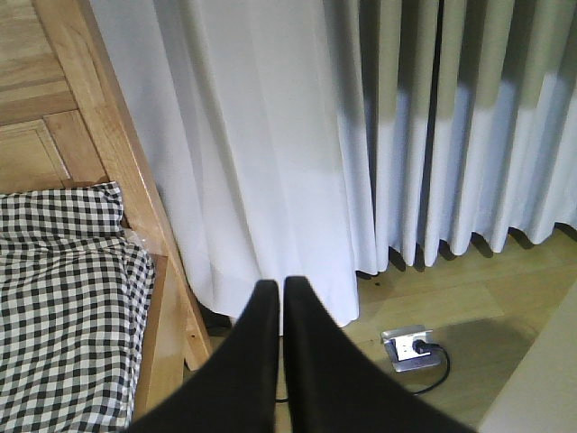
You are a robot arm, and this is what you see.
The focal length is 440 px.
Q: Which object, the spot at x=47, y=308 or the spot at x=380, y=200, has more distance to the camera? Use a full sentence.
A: Seen from the camera, of the spot at x=47, y=308 and the spot at x=380, y=200 the further one is the spot at x=380, y=200.
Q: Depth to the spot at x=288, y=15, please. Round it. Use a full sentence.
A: From the viewpoint of this photo, the spot at x=288, y=15 is 0.83 meters away.
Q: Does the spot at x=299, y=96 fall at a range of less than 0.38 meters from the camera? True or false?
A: False
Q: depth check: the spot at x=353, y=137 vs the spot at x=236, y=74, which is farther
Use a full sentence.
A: In this photo, of the spot at x=353, y=137 and the spot at x=236, y=74, the more distant one is the spot at x=353, y=137.
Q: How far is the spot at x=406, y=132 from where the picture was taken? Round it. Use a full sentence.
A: The spot at x=406, y=132 appears at a camera distance of 1.12 meters.
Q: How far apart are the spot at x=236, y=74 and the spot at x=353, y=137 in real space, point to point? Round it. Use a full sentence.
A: The straight-line distance between the spot at x=236, y=74 and the spot at x=353, y=137 is 0.35 meters.
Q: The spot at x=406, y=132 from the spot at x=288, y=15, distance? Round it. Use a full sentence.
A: Going straight from the spot at x=406, y=132 to the spot at x=288, y=15 covers 0.45 meters.
